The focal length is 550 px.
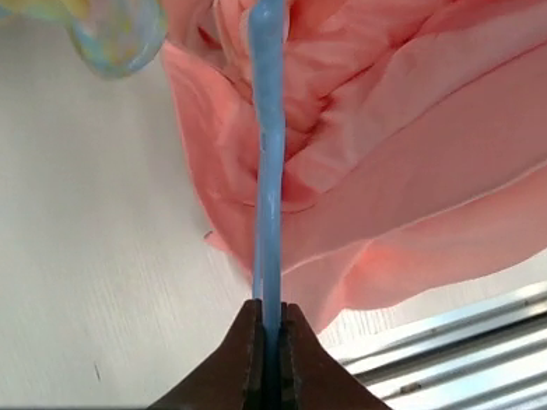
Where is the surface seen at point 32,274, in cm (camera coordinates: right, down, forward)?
(-20.0, 5.8, 45.2)

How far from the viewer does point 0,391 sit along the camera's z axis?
451 millimetres

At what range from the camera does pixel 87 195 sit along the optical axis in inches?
17.90

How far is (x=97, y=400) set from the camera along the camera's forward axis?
17.97 inches

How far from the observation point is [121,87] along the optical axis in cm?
45.6

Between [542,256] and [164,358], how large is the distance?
1.140 ft

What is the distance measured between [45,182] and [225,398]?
0.41 metres

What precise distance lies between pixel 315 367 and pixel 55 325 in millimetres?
411

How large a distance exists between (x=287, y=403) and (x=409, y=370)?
428 millimetres

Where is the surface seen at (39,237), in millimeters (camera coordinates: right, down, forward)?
(-193, 27, 452)

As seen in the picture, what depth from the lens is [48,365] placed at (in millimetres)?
453

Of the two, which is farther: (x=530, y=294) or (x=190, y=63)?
(x=530, y=294)

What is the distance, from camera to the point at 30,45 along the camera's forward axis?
0.45 meters

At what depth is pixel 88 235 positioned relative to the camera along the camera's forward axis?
0.46 m

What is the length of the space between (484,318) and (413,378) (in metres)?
0.08

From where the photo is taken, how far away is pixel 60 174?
453mm

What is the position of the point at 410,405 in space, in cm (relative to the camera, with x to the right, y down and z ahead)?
(12.3, 18.0, 47.5)

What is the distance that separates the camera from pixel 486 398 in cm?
47.9

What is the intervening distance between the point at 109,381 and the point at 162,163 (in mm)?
191

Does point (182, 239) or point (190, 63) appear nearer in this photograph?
point (190, 63)
